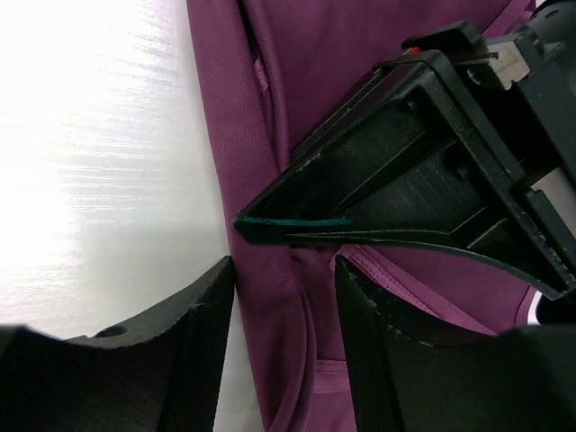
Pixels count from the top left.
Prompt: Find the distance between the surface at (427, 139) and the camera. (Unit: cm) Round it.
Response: 11 cm.

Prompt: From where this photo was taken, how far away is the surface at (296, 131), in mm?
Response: 154 mm.

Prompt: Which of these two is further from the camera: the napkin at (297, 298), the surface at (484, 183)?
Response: The napkin at (297, 298).

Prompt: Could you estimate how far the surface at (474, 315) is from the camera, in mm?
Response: 228 mm.

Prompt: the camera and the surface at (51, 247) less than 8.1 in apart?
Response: Yes.

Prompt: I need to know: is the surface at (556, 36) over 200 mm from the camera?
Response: No.

